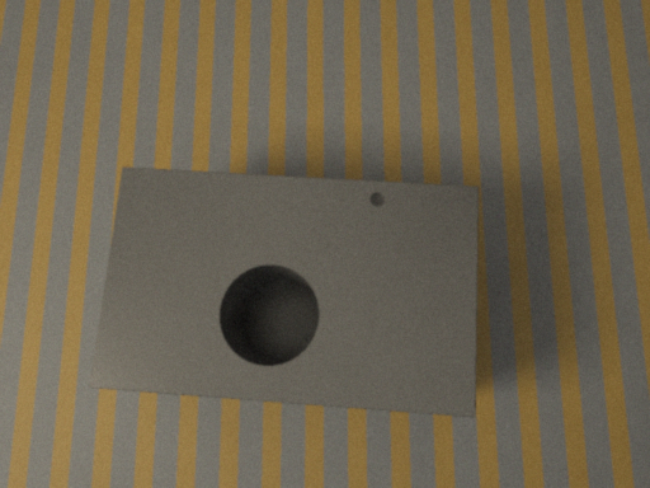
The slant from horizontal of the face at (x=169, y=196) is 0 degrees.
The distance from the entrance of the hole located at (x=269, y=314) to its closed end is 3 in.
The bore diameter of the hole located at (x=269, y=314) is 2 in.
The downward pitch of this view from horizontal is 79 degrees.
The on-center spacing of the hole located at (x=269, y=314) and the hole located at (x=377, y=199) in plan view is 3 in.
